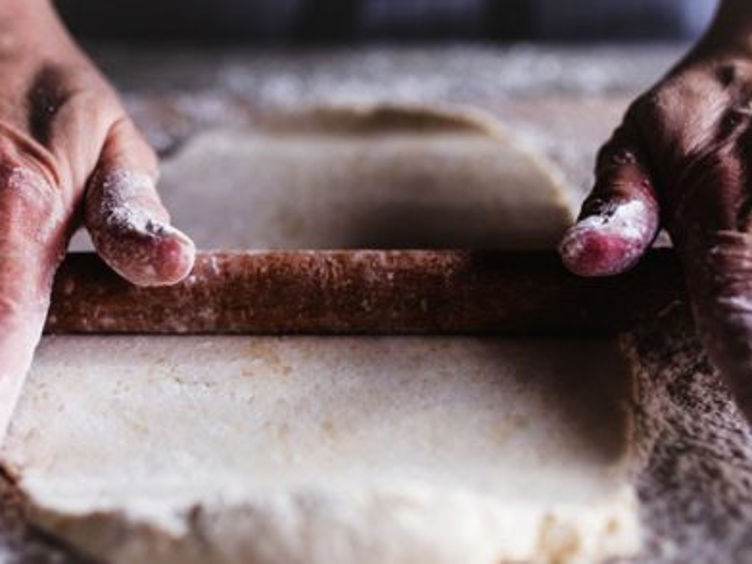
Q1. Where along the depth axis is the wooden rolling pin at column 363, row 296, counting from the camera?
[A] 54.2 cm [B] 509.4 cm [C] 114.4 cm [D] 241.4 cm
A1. [A] 54.2 cm

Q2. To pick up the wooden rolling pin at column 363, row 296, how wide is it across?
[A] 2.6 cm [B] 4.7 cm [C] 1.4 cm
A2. [A] 2.6 cm

